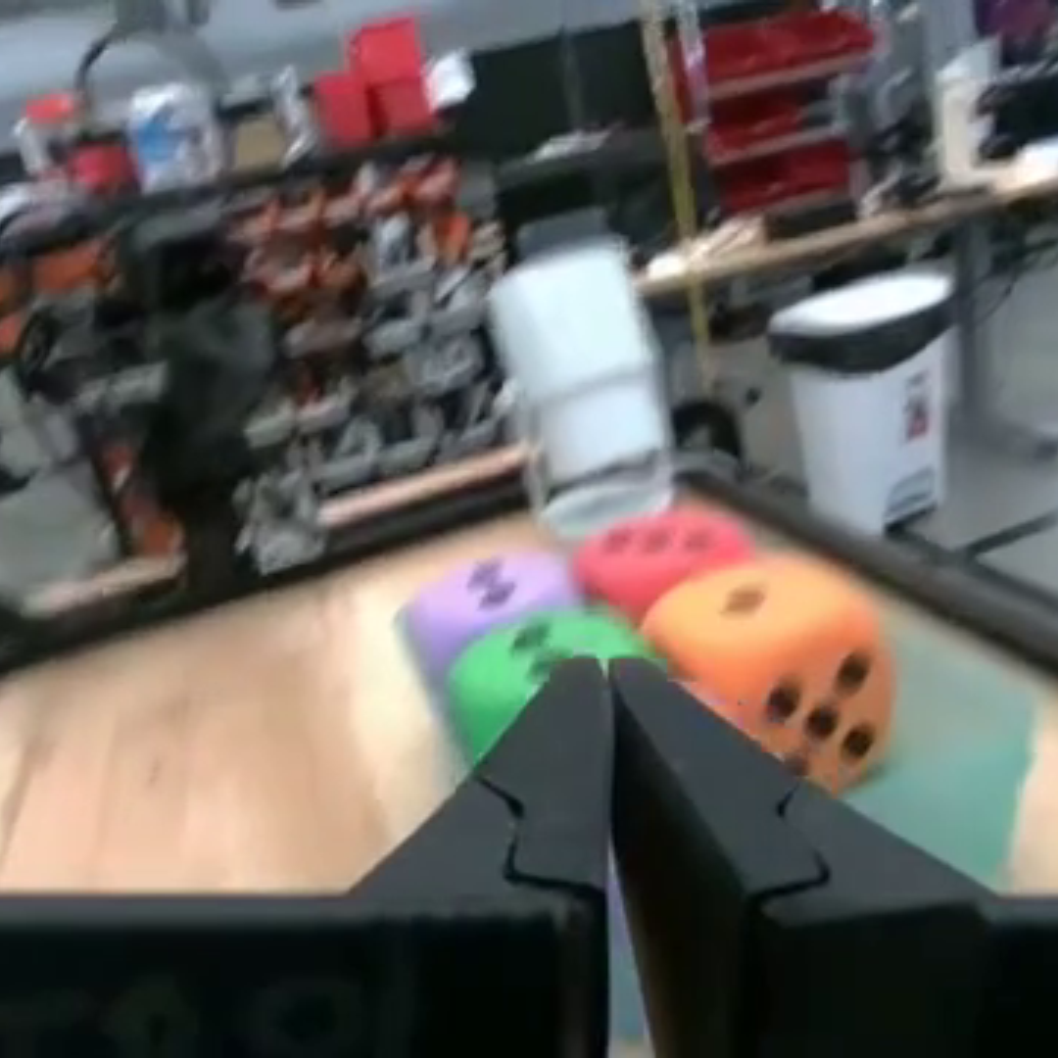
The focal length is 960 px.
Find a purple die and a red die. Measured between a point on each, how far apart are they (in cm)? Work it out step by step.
Purple die: pixel (518, 586), depth ≈ 45.2 cm
Red die: pixel (636, 559), depth ≈ 44.9 cm
Gap in the image plane ≈ 5.6 cm
Depth gap = 45.2 - 44.9 = 0.3 cm
Distance = sqrt(gap in the image plane^2 + depth gap^2) = sqrt(5.6^2 + 0.3^2) = 5.6 cm
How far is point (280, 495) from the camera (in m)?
0.765
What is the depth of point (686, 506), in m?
0.713
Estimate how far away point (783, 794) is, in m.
0.071
